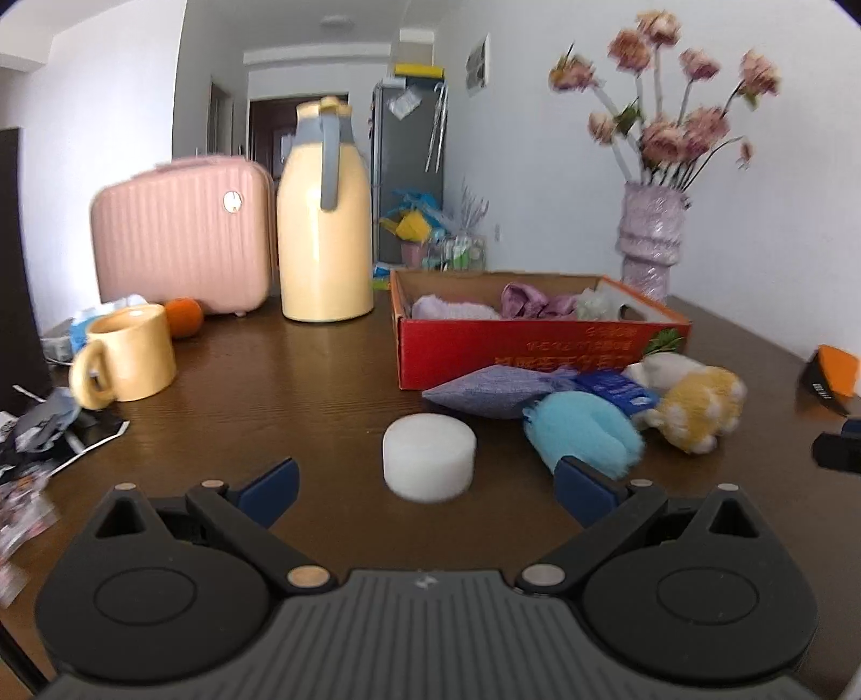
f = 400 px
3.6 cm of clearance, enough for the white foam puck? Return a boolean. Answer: false
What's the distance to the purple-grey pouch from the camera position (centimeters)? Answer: 29.1 cm
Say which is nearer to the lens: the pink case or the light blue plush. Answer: the light blue plush
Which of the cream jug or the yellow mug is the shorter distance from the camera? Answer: the yellow mug
